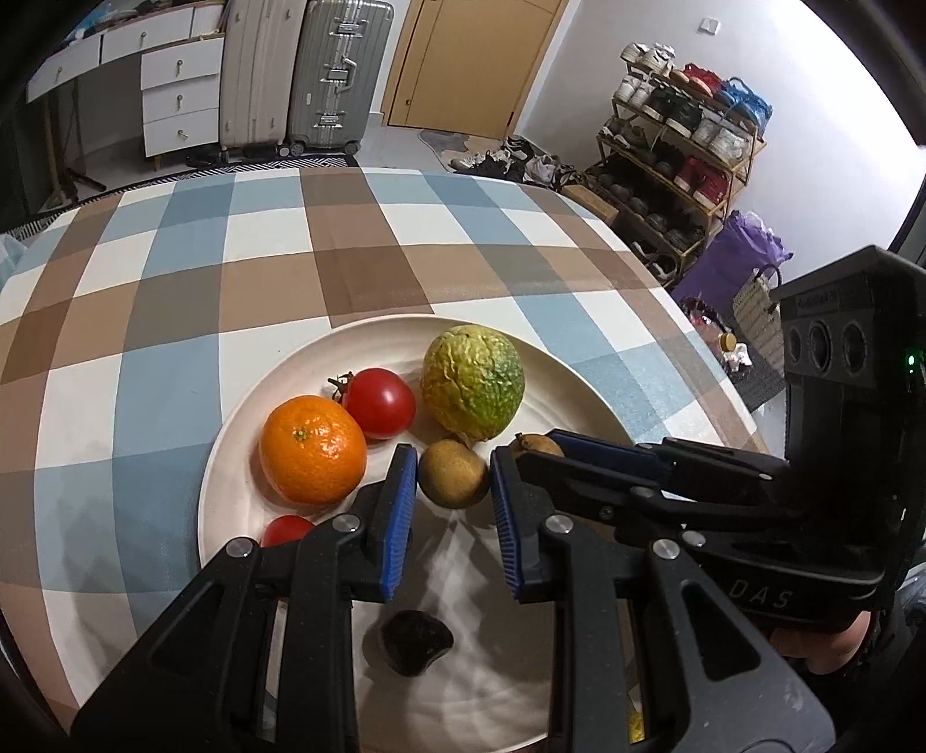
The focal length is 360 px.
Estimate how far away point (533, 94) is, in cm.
181.1
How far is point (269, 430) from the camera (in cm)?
11.1
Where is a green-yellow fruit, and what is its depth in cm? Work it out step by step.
Position in the image: (470, 375)
Opposite edges: (429, 346), (514, 413)
Apparent span = sqrt((514 - 429)**2 + (413 - 346)**2) = 108 px
Real span ~ 4.6 cm
Depth = focal length * real span / apparent span = 360 * 4.6 / 108 = 15.3 cm
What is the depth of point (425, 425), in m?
0.166
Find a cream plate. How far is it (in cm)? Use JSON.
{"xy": [461, 592], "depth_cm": 12.4}
